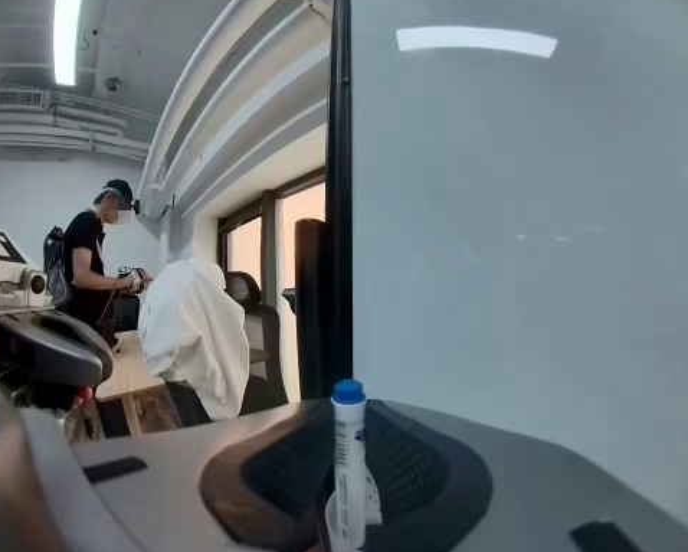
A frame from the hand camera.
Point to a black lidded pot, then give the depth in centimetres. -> I don't see a black lidded pot.
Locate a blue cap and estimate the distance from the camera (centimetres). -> <349, 392>, 9.7 cm
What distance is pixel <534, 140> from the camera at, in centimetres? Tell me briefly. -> Roughly 8.7 cm.
